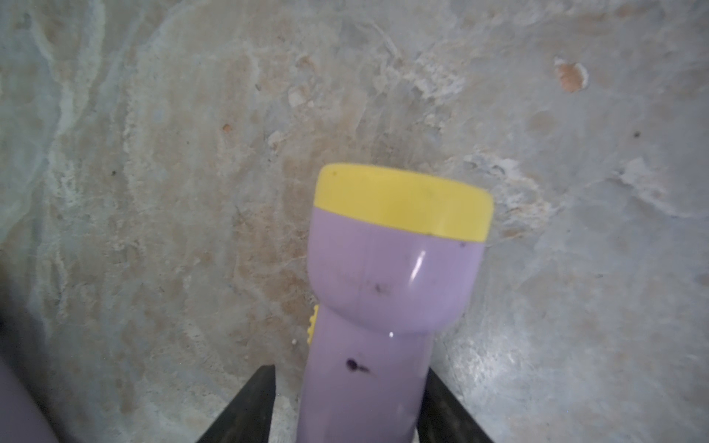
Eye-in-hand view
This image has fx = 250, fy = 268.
Measured point to point, the surface at (109, 210) and the surface at (133, 206) are 1.3 cm apart.
From the viewpoint of this photo, the surface at (146, 264) is 10.9 cm away.
The z-distance from the camera to the surface at (432, 83) is 8.6 cm.
Judging by eye, the surface at (151, 427) is 11.6 cm from the camera.
As for the surface at (519, 177) and the surface at (133, 206), the farther away is the surface at (133, 206).
Checking the surface at (596, 67) against the surface at (109, 210), the one with less depth is the surface at (596, 67).
